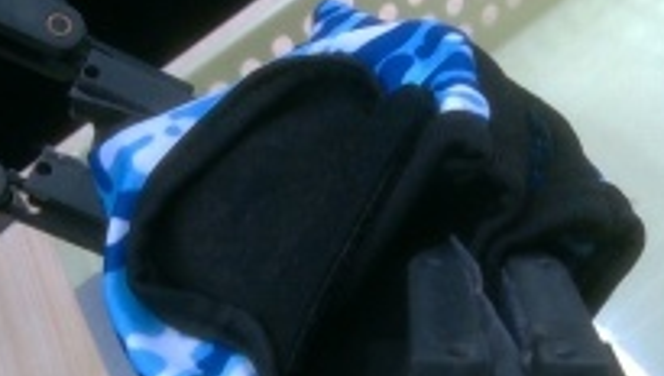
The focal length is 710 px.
Input: the spot at (604, 111) or the spot at (406, 79) nearer to camera
A) the spot at (604, 111)
B) the spot at (406, 79)
Output: B
Input: Distance between the spot at (59, 50) and the spot at (451, 79) please
A) 0.16 meters
B) 0.05 meters
C) 0.09 meters
D) 0.27 meters
Output: C
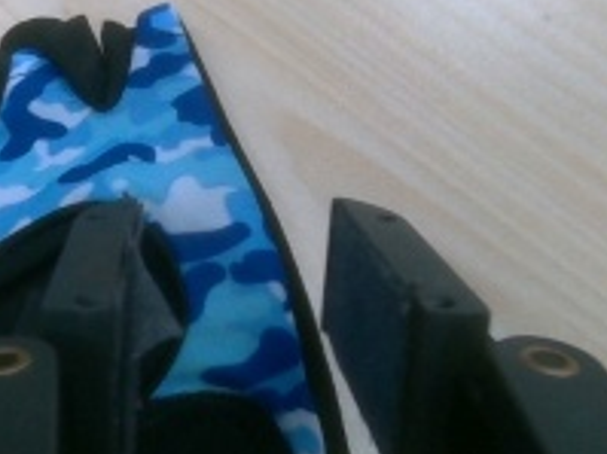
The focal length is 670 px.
Input: the spot at (449, 31) or the spot at (211, 269) nearer to camera
A) the spot at (211, 269)
B) the spot at (449, 31)
Output: A
Input: Distance between the spot at (449, 31) and the spot at (89, 68) please
A) 0.08 meters
B) 0.13 meters
Output: A
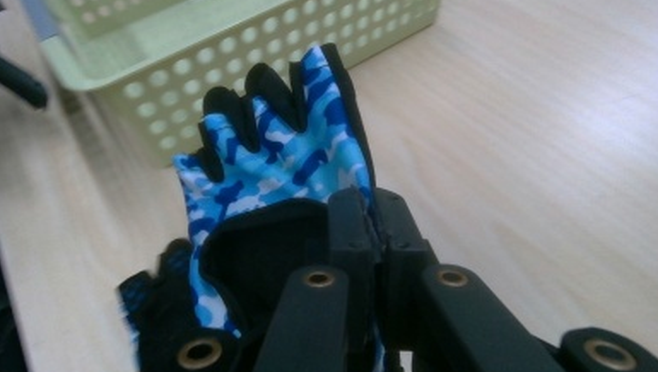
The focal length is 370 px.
Input: the spot at (640, 186) or the spot at (411, 292) nearer to camera
A) the spot at (640, 186)
B) the spot at (411, 292)
Output: B
Input: Distance between the spot at (423, 70) and the spot at (429, 193) please
A) 0.07 meters
B) 0.12 meters
Output: B
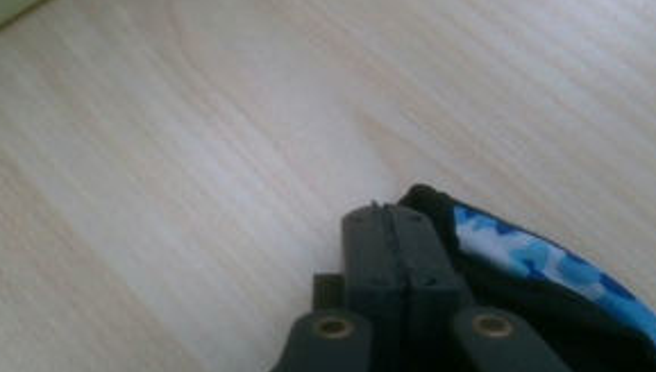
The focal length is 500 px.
Input: Distance between the spot at (130, 327) and the spot at (225, 364) please
[m]
Output: 0.02 meters
